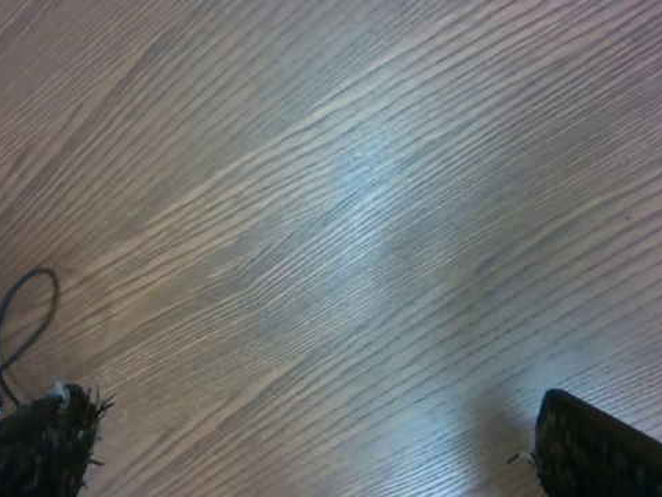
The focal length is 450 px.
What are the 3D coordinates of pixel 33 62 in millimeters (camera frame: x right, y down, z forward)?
(-263, -164, 386)

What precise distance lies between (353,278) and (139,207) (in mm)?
193

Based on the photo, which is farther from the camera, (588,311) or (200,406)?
(200,406)

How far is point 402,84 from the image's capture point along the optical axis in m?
0.33

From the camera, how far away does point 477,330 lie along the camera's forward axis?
0.34m

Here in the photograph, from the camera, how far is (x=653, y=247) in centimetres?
30.8

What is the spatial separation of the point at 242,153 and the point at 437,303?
19.3cm

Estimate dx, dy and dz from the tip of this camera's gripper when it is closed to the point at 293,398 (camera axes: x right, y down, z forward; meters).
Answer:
(-0.030, 0.090, 0.277)

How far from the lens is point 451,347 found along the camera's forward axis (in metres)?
0.34

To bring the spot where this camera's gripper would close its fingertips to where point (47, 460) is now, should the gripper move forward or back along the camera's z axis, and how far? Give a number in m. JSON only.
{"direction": "back", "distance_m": 0.017}

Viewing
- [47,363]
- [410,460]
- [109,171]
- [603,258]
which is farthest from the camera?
[47,363]

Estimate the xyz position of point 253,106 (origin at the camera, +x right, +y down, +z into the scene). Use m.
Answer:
(-0.062, -0.112, 0.352)

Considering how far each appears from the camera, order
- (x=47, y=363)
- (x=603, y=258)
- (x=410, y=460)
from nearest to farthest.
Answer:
1. (x=603, y=258)
2. (x=410, y=460)
3. (x=47, y=363)

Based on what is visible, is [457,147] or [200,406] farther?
[200,406]

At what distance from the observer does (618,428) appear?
7.5cm

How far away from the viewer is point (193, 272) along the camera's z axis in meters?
0.38

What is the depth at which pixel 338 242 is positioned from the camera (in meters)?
0.35

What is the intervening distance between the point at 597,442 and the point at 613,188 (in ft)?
0.94

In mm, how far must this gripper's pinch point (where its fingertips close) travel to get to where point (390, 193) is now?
259

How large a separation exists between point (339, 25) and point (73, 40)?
9.16 inches

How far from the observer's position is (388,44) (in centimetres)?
32.7

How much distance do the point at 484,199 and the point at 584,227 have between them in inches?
2.75

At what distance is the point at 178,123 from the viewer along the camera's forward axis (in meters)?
0.37

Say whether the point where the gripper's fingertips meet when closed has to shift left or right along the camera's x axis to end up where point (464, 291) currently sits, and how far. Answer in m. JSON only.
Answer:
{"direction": "right", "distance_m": 0.101}

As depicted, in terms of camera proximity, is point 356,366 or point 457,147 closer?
point 457,147

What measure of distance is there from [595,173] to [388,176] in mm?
142

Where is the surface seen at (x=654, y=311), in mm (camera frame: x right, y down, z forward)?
(224, 43, 312)
